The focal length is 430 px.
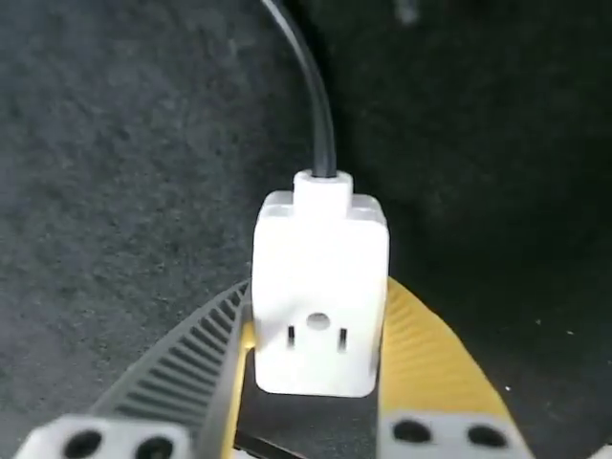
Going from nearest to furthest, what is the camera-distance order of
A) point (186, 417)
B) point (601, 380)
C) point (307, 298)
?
point (186, 417) → point (307, 298) → point (601, 380)

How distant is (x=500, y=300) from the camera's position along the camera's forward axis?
0.12 metres

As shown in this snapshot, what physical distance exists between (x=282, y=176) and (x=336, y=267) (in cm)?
2.4

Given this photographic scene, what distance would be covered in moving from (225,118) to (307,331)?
0.05 metres

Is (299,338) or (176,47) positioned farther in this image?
(299,338)

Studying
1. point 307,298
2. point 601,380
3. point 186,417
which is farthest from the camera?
point 601,380

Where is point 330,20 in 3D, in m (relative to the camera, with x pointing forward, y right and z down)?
(0.075, 0.006, -0.035)

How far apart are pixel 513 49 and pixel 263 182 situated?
5.6 cm

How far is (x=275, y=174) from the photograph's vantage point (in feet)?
0.33

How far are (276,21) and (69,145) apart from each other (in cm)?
5.9

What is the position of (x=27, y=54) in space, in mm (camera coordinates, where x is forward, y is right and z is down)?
(88, -54, -34)

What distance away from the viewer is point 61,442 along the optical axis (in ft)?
0.23

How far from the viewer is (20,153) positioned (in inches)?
4.18

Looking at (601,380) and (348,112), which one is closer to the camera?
(348,112)

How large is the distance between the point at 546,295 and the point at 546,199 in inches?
1.33

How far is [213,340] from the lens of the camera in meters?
0.10

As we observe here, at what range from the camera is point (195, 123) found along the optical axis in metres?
0.09

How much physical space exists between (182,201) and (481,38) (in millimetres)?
74

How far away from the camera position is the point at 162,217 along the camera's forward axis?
0.375 feet

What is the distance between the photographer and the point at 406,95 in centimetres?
8.2

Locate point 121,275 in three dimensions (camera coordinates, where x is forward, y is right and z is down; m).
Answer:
(0.134, -0.053, 0.016)

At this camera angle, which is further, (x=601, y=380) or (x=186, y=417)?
(x=601, y=380)

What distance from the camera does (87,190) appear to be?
0.11 m
